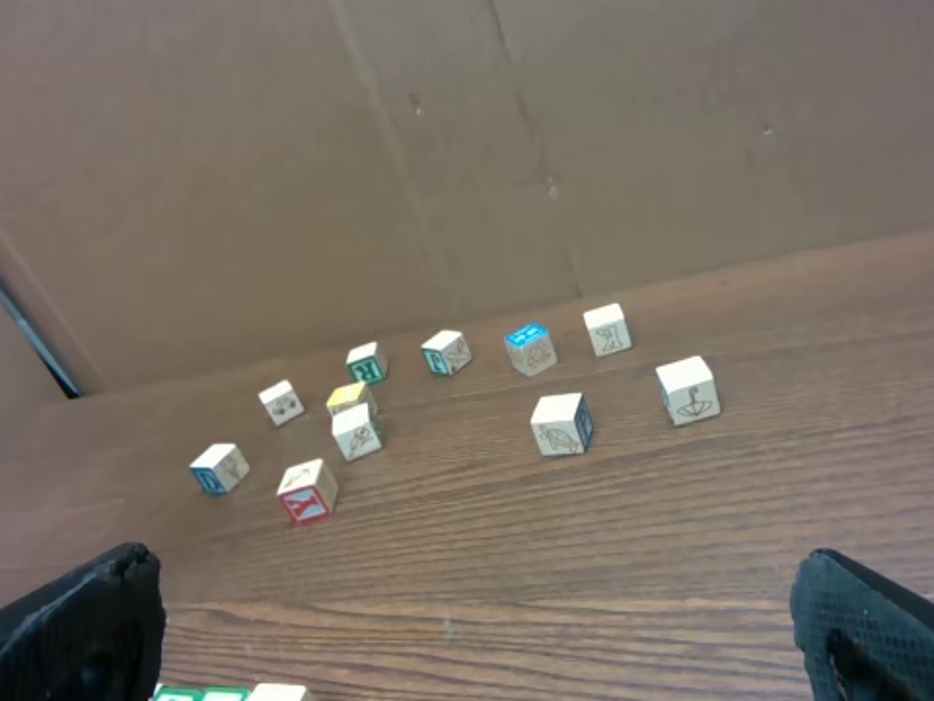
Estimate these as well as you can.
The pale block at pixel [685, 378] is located 32 cm from the end effector's fingertips.
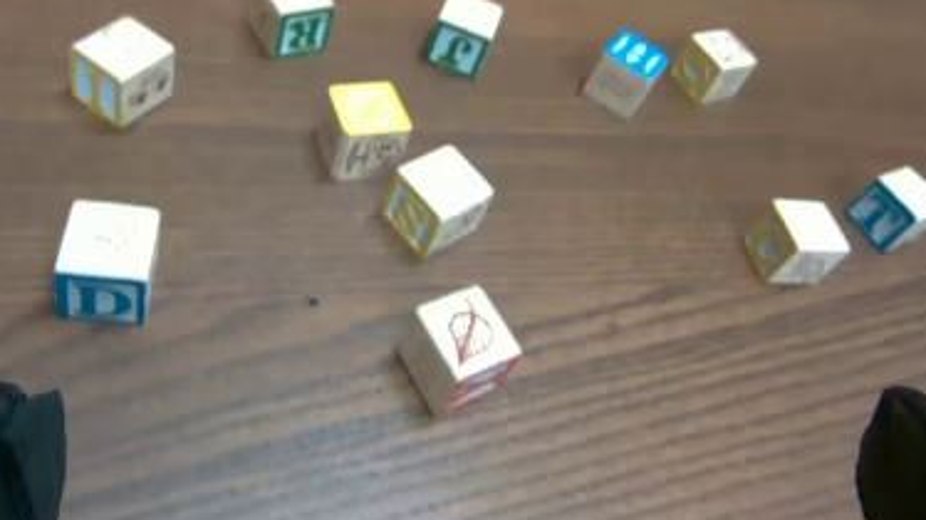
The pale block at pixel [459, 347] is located 19 cm from the end effector's fingertips.
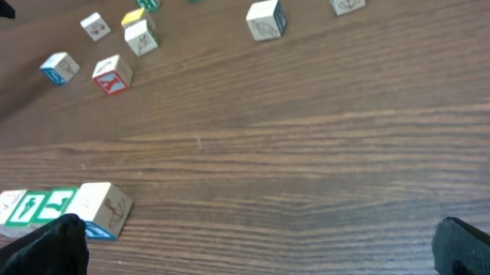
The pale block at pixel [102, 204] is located 19 cm from the end effector's fingertips.
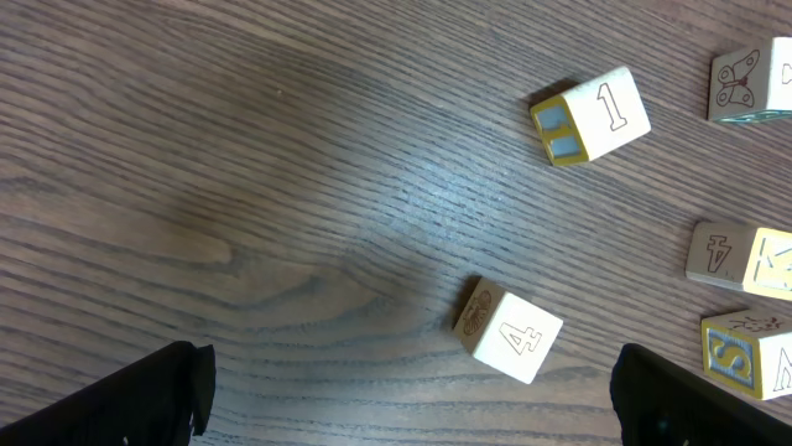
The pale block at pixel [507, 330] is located 8 cm from the end effector's fingertips.
